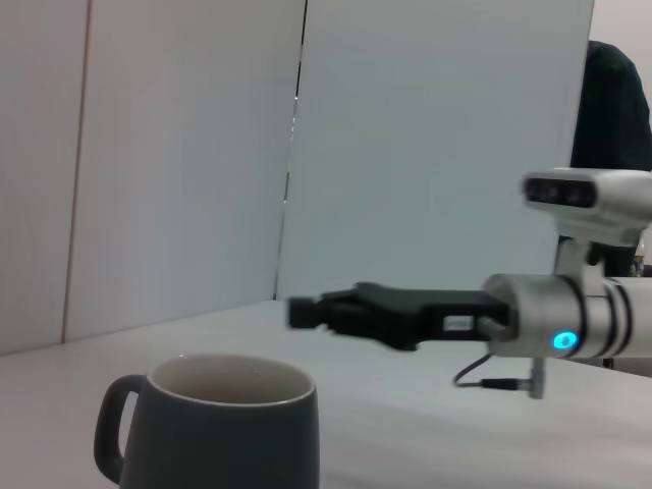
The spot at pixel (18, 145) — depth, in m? 0.532
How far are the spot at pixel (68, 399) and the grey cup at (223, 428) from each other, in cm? 28.5
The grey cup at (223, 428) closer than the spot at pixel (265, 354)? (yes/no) Yes.
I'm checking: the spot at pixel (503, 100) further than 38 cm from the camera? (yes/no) Yes.
